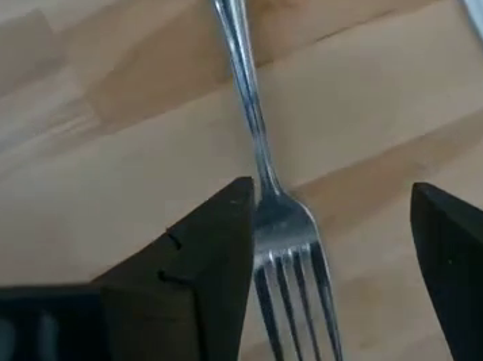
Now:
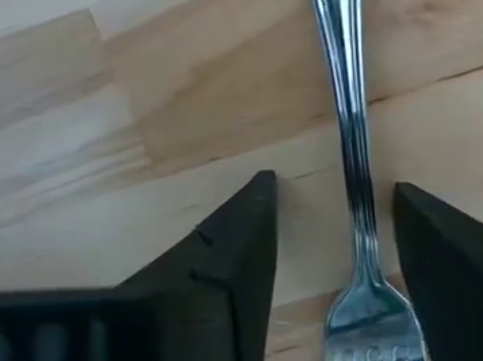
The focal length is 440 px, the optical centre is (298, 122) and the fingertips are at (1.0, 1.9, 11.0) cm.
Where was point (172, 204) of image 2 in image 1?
[120, 154]
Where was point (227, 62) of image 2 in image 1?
[151, 44]
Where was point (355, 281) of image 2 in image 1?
[262, 194]
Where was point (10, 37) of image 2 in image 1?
out of view
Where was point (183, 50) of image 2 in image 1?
[116, 38]
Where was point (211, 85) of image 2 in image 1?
[141, 62]
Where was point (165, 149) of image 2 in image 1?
[111, 112]
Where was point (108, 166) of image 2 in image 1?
[68, 129]
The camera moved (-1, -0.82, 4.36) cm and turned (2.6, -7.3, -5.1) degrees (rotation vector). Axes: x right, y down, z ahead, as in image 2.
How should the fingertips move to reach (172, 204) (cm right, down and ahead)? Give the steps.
In image 1: (120, 154)
Lens distortion: small
Without the rotation = (120, 154) rotated by (-2.6, 7.3, 5.1) degrees = (179, 159)
Shift in y = 159 - 204 = -45 px
Pixels from centre = 159 - 122 = 37 px
Depth = (focal length * move down - pixels from centre * move ahead) / shift = (440 * (-0.82) - 37 * 4.36) / (-45) = (-360.8 - 161.32) / (-45) = -522.12 / (-45) = 11.6 cm
Right of the camera = (x - centre x) * depth / focal length = (172 - 298) * 11.6 / 440 = -3.3 cm
Down from the camera = (y - centre y) * depth / focal length = (204 - 122) * 11.6 / 440 = 2.2 cm
From the fingertips = (right, down, depth) - fingertips = (-3.3, 2.2, 11.6) - (1.0, 1.9, 11.0) = (-4.3, 0.3, 0.6) cm
Between the fingers? maybe
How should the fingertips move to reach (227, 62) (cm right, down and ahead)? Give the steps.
In image 1: (151, 44)
Lens distortion: small
Without the rotation = (151, 44) rotated by (-2.6, 7.3, 5.1) degrees = (218, 57)
Shift in x = 218 - 227 = -9 px, too small to triangulate
Estimated depth: about 10.2 cm
Right of the camera = (x - centre x) * depth / focal length = (227 - 298) * 10.2 / 440 = -1.6 cm
Down from the camera = (y - centre y) * depth / focal length = (62 - 122) * 10.2 / 440 = -1.4 cm
From the fingertips = (right, down, depth) - fingertips = (-1.6, -1.4, 10.2) - (1.0, 1.9, 11.0) = (-2.6, -3.3, -0.8) cm
Between the fingers? no
